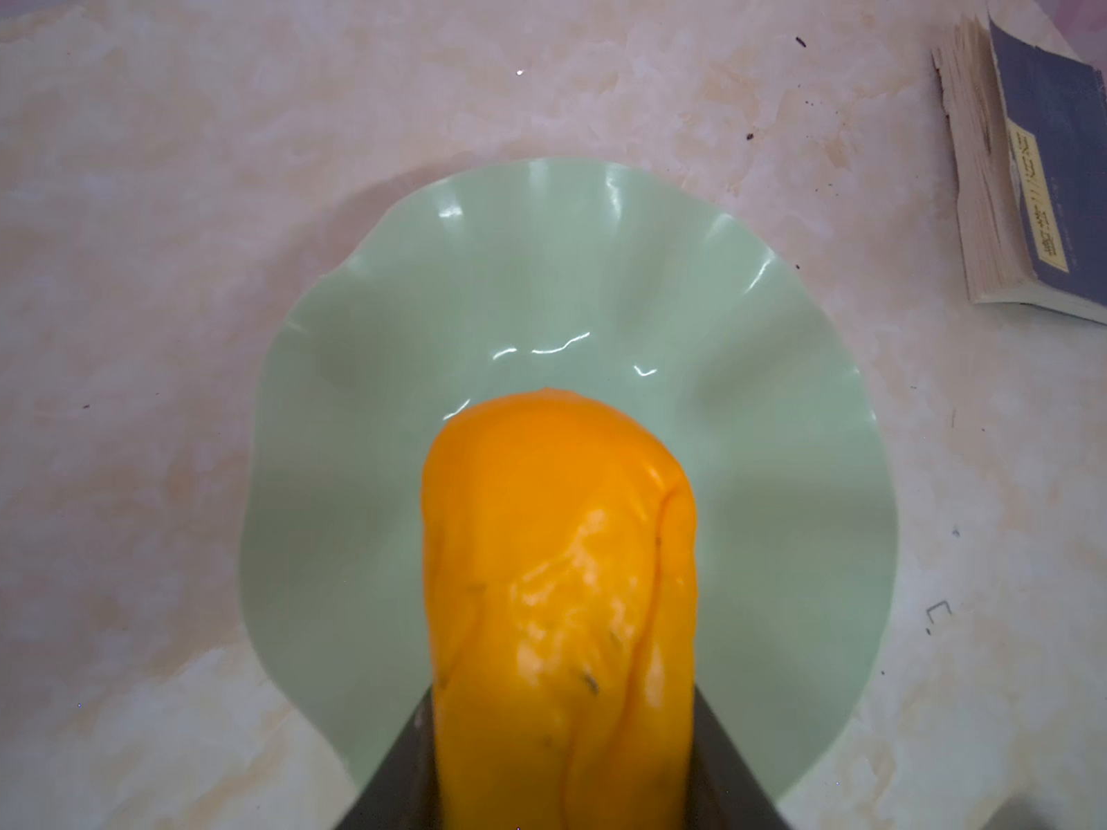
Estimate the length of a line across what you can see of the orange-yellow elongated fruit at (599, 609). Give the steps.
Physical span ≈ 4.1 cm
Edge pixels: (427, 611), (695, 608)
Apparent span = √((695 - 427)² + (611 - 608)²) = 268 px
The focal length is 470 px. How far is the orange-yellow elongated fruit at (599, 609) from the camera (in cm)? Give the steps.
Depth = focal length · physical span / apparent span = 470 · 4.1 / 268 = 7.2 cm
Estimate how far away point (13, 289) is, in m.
0.20
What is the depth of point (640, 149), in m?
0.27
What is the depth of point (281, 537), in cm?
14.4
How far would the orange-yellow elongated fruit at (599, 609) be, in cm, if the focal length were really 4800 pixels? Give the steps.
Depth = focal length · physical span / apparent span = 4800 · 4.1 / 268 = 73.4 cm
